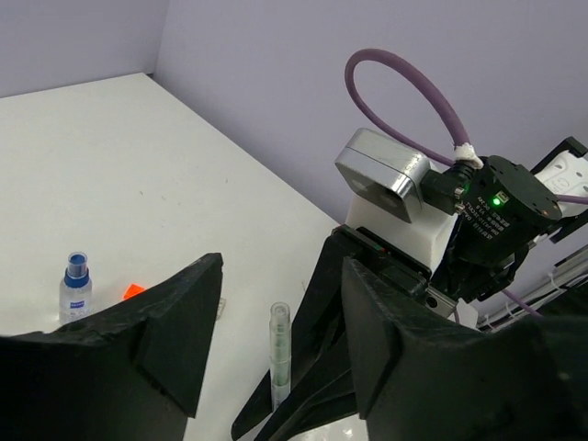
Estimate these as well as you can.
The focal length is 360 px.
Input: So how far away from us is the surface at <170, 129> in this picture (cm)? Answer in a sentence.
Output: In this image, the depth of the surface at <170, 129> is roughly 77.3 cm.
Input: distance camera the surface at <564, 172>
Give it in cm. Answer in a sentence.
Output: The depth of the surface at <564, 172> is 39.2 cm.
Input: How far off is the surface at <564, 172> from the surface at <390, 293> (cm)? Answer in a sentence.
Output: The distance from the surface at <390, 293> to the surface at <564, 172> is 40.4 cm.
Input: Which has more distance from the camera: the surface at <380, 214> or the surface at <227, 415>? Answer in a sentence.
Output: Of the surface at <227, 415> and the surface at <380, 214>, the one sitting further away is the surface at <227, 415>.
